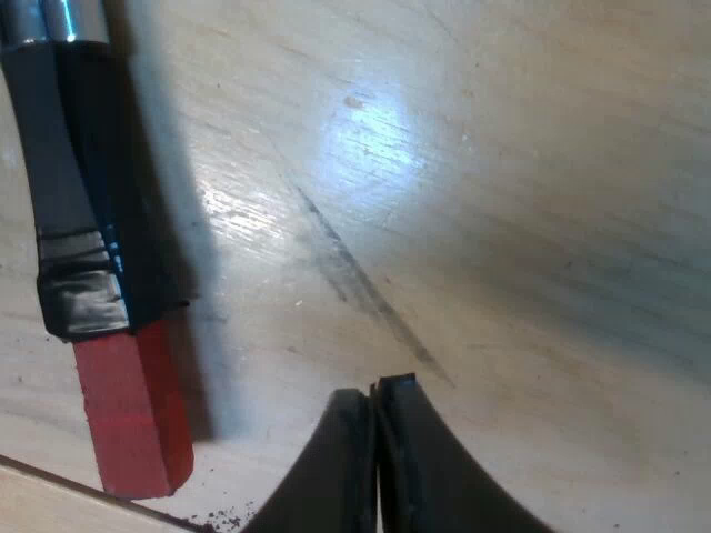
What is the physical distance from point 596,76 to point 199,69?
0.097m

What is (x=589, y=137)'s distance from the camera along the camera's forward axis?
163 mm

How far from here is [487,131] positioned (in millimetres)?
167

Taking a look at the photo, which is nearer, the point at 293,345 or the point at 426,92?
the point at 426,92

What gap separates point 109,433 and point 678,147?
0.158 meters

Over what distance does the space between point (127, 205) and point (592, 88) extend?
116 mm

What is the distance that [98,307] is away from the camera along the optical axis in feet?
0.550

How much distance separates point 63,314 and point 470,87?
11.4 centimetres

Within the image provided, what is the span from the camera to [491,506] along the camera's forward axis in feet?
0.241

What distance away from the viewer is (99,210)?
16.4 centimetres

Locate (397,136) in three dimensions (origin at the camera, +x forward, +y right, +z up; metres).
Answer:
(0.171, 0.008, 0.036)

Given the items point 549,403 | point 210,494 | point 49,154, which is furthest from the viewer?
point 210,494

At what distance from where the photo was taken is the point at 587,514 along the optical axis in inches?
7.50

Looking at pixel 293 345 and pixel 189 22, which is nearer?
pixel 189 22

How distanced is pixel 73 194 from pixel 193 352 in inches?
2.29

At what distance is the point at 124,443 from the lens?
0.587ft

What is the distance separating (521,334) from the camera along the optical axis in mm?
180

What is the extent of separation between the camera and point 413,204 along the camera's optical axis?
0.175 meters

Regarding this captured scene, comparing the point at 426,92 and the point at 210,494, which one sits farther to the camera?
the point at 210,494

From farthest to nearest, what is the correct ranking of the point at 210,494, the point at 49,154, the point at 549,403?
the point at 210,494
the point at 549,403
the point at 49,154

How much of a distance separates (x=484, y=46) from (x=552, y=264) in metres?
0.056

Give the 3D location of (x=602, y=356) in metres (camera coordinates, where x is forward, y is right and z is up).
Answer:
(0.177, 0.062, -0.020)

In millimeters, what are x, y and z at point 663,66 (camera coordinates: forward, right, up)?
(156, 68, 49)
